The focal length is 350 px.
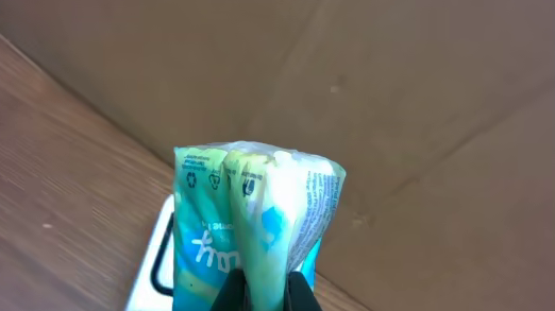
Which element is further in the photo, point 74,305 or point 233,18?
point 74,305

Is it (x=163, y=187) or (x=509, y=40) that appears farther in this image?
(x=163, y=187)

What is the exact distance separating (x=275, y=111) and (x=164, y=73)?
12.5cm

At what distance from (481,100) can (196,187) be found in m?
0.206

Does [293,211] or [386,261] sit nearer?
[293,211]

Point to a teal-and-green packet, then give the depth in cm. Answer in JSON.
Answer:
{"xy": [258, 212], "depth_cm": 8.2}

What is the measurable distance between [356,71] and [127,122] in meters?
0.291

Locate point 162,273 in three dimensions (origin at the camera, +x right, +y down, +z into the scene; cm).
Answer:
(-9.4, 9.6, 27.7)

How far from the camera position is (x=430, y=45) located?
0.221m

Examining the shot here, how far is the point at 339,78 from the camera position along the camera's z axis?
0.263 m

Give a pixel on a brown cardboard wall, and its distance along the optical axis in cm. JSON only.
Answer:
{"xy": [418, 101], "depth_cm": 24.5}

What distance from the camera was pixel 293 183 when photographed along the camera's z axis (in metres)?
0.084

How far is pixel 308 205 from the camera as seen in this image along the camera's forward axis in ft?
0.302

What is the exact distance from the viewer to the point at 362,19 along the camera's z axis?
23.2 centimetres

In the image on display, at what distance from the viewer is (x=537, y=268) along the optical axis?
279mm

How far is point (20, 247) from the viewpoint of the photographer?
0.999ft

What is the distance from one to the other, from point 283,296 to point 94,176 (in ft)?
1.158

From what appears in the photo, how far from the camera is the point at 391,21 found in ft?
0.737

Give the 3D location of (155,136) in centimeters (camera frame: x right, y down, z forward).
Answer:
(-14.5, -2.3, 41.0)
